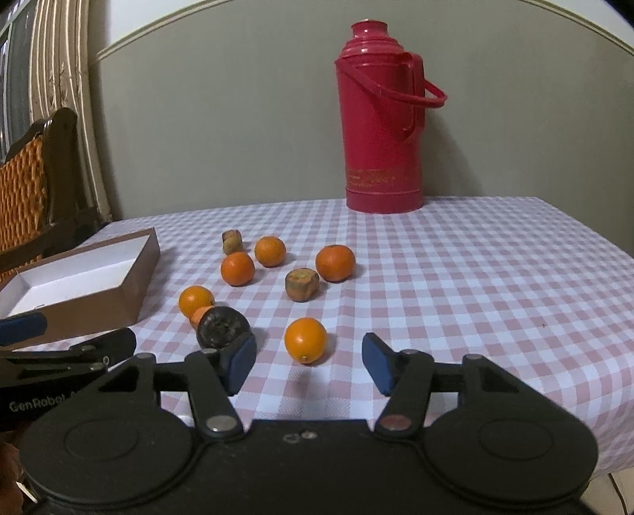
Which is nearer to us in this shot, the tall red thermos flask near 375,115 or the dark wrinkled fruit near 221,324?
The dark wrinkled fruit.

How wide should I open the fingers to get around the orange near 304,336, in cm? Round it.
Roughly 3 centimetres.

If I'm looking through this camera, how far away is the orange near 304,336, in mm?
Roughly 198 millimetres.

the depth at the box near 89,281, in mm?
Roughly 365 millimetres.

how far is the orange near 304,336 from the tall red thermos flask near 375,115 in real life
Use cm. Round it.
Roughly 39 centimetres.

